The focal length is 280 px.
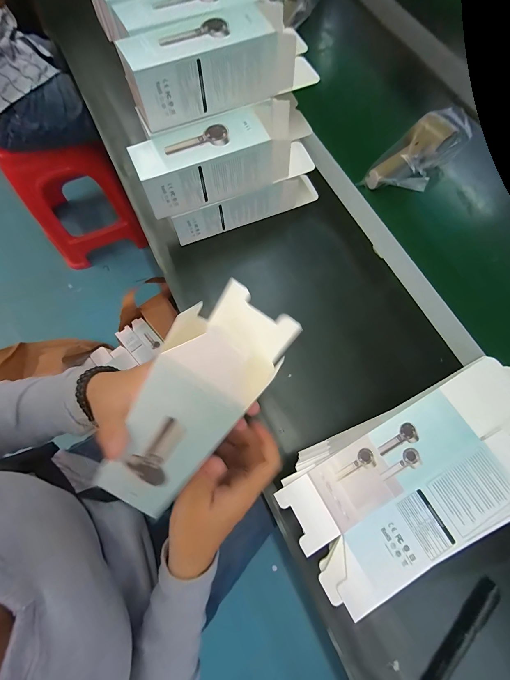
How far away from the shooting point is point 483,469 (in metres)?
0.27

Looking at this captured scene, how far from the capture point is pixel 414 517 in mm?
254

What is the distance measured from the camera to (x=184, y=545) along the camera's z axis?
228 mm

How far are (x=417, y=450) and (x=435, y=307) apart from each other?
0.655ft

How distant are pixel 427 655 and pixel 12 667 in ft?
1.18

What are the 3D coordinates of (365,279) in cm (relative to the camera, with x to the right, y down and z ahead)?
(16.3, -9.0, 41.0)

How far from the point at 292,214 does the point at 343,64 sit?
171.8 cm

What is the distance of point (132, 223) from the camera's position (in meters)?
1.18

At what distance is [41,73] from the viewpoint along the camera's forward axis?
0.71 meters

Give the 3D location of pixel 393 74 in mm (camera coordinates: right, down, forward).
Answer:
(754, -1443, 1519)

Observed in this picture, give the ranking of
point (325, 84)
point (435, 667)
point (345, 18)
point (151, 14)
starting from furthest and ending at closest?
point (325, 84) → point (345, 18) → point (151, 14) → point (435, 667)

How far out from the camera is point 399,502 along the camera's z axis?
25.7 cm

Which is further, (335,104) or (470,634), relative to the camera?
(335,104)

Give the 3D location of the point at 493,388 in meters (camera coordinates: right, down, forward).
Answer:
(0.246, 0.050, 0.288)

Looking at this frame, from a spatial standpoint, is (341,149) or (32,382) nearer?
(32,382)

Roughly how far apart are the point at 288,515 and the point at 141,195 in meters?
0.51

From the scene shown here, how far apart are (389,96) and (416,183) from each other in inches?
68.43

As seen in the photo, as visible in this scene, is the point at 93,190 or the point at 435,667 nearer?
the point at 435,667

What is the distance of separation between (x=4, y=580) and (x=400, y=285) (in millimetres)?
488

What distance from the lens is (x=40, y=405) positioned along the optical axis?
27.3 centimetres

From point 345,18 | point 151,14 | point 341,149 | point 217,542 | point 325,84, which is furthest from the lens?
point 341,149

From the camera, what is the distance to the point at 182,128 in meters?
0.33

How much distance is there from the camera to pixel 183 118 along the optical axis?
0.33 meters
